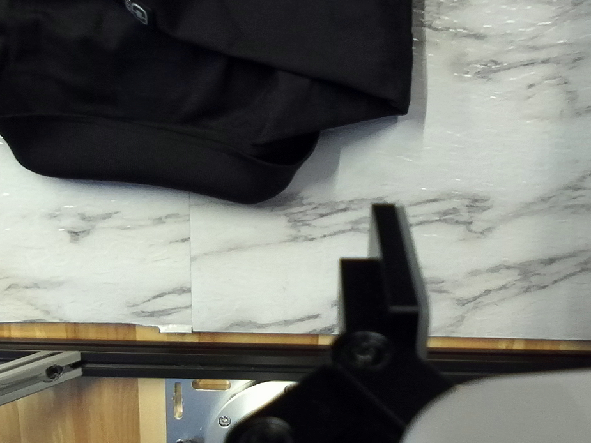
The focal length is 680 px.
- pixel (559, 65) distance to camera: 431 mm
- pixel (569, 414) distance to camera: 72 mm
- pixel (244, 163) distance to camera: 421 mm
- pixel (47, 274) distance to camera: 475 mm
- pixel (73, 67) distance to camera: 418 mm
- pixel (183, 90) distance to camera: 429 mm
